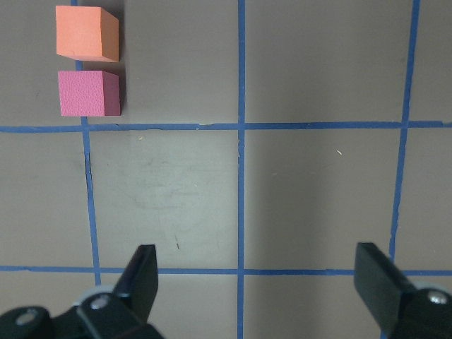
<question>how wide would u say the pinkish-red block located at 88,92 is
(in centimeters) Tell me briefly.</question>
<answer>The pinkish-red block located at 88,92 measures 7.8 centimeters across.</answer>
